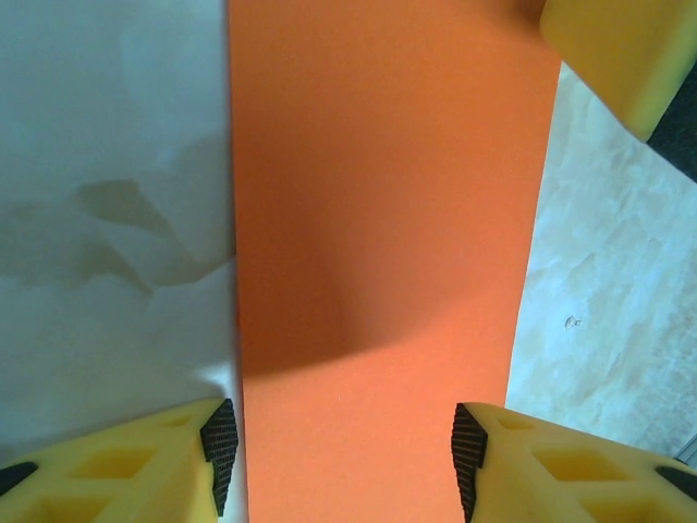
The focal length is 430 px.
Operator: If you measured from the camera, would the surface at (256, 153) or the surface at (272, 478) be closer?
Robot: The surface at (256, 153)
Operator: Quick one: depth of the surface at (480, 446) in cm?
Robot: 7.7 cm
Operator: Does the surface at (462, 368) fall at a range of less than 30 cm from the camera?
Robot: Yes
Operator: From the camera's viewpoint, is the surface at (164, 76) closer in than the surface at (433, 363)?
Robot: Yes
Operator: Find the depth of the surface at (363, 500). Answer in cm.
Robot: 13.4 cm
